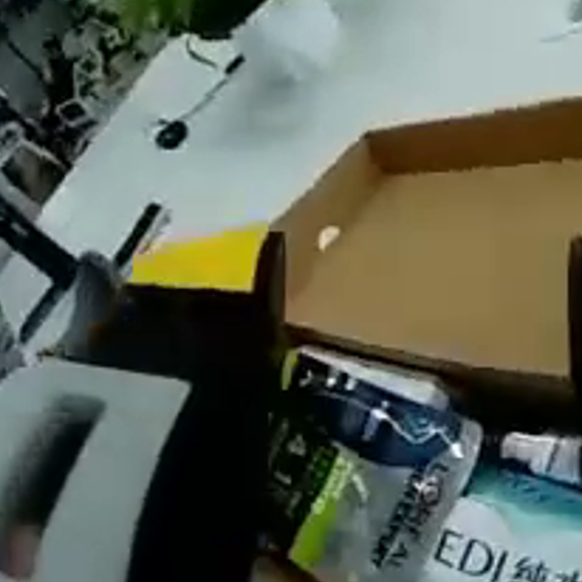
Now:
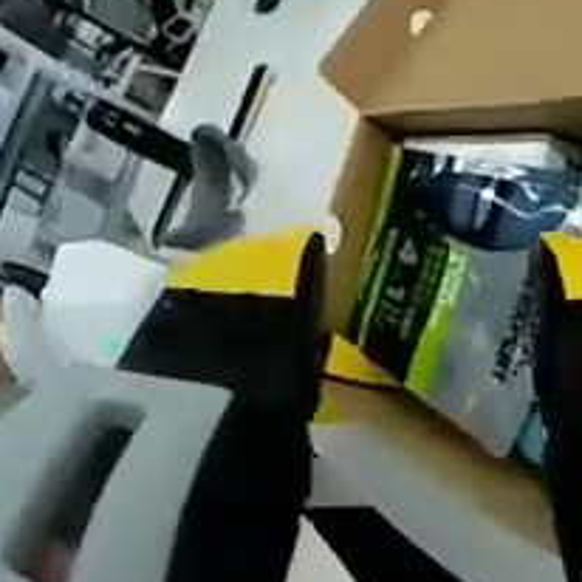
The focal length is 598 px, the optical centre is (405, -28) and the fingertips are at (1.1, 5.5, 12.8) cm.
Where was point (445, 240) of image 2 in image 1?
[334, 445]
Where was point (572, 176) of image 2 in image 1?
[453, 417]
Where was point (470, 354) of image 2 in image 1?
[352, 541]
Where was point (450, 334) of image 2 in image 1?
[334, 522]
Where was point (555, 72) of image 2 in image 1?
[446, 330]
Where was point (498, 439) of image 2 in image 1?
out of view
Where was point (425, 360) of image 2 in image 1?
[309, 538]
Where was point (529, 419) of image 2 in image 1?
out of view
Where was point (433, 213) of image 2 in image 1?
[324, 418]
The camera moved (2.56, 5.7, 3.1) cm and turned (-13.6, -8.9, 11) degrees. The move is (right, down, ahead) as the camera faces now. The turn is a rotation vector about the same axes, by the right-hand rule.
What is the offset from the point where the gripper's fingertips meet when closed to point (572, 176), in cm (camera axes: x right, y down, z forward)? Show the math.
In image 1: (453, 417)
Lens distortion: too large to triangulate
Depth ≈ 21.8 cm
Right of the camera ≈ 6.5 cm
Down from the camera ≈ 8.0 cm
Offset = (right, down, depth) − fingertips = (6.5, 8.0, 21.8) − (1.1, 5.5, 12.8) = (5.4, 2.5, 9.0) cm
Between the fingers? no
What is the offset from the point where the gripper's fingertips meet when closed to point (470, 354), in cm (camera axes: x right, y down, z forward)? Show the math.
In image 1: (352, 541)
Lens distortion: noticeable, but triangulation still works here
With the camera's turn undone = (352, 541) rotated by (13.6, 8.9, -11) degrees = (526, 313)
Shift in x = 526 − 470 = 56 px
Pixels from centre = 526 − 405 = 121 px
Depth = (focal length × move right − pixels from centre × move ahead) ÷ shift = (598 × 2.56 − 121 × 3.1) ÷ 56 = (1530.88 − 375.1) ÷ 56 = 1155.78 ÷ 56 = 20.6 cm
Right of the camera ≈ 2.6 cm
Down from the camera ≈ 15.5 cm
Offset = (right, down, depth) − fingertips = (2.6, 15.5, 20.6) − (1.1, 5.5, 12.8) = (1.5, 10.0, 7.8) cm
Between the fingers? no
